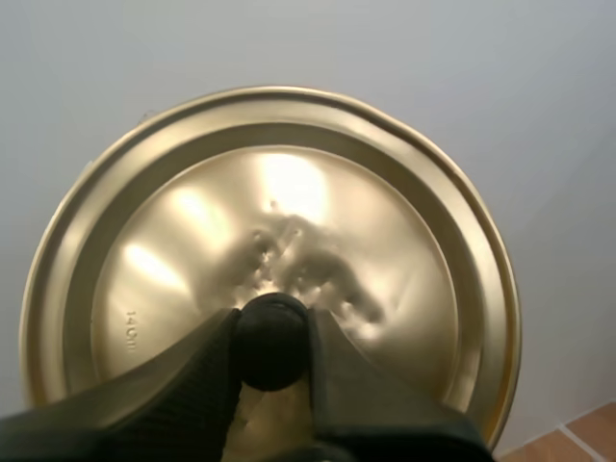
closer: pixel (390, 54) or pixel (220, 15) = Pixel (220, 15)
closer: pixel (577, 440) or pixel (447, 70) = Pixel (447, 70)
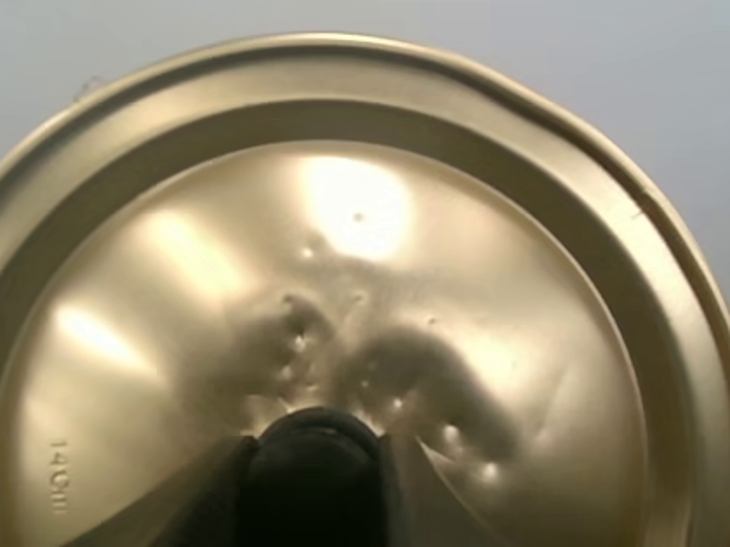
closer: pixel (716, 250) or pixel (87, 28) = Pixel (87, 28)
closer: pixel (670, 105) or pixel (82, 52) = Pixel (82, 52)
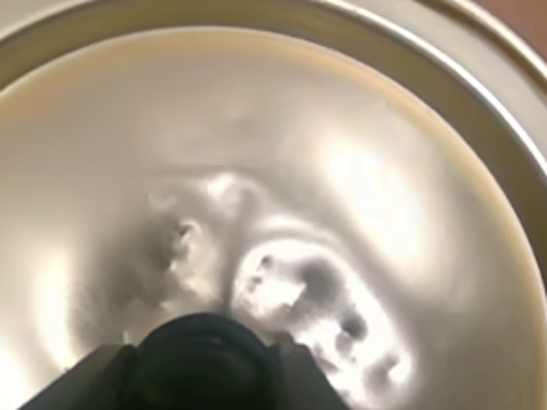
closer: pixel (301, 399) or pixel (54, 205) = Pixel (301, 399)
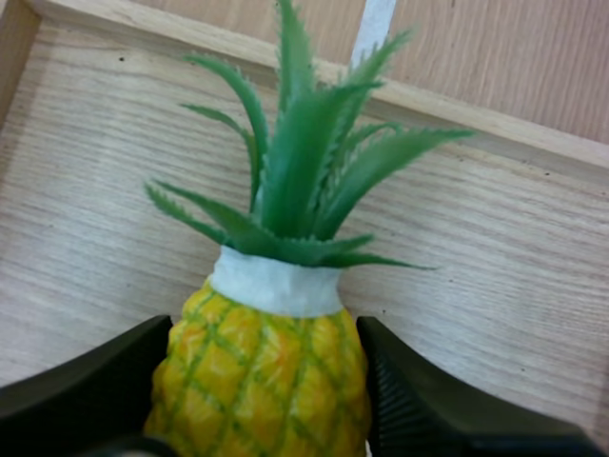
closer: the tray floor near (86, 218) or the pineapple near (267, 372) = The pineapple
